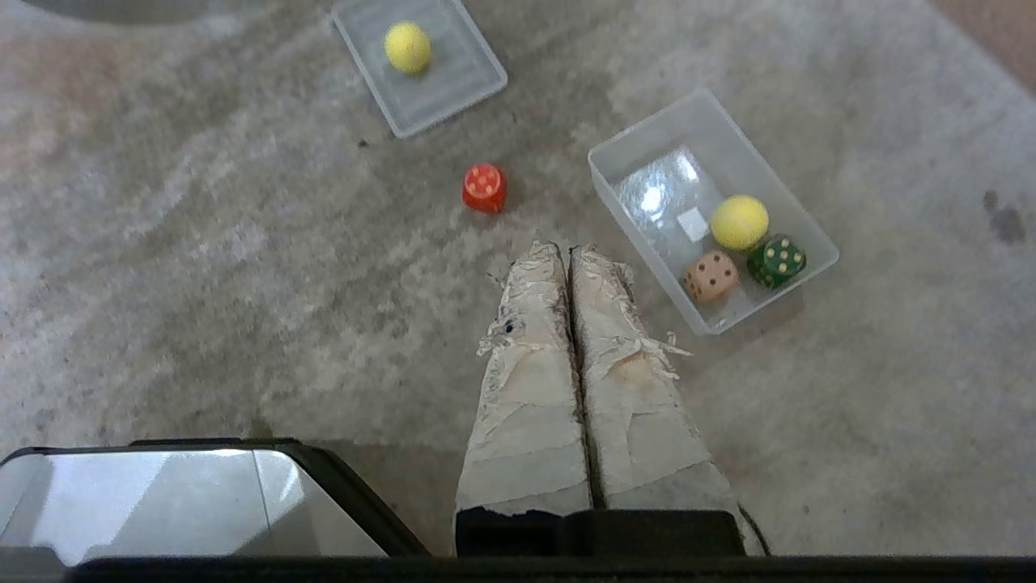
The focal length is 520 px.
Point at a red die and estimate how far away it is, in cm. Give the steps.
Pixel: (485, 188)
Edges: (479, 212), (491, 164)
Apparent size = √((491 − 479)² + (212 − 164)²) = 49 px
Physical size ≈ 6.2 cm
Depth = focal length × physical size ÷ apparent size = 520 × 6.2 ÷ 49 = 65.8 cm
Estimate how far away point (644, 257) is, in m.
0.669
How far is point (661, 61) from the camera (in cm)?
75.1
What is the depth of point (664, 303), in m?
0.663
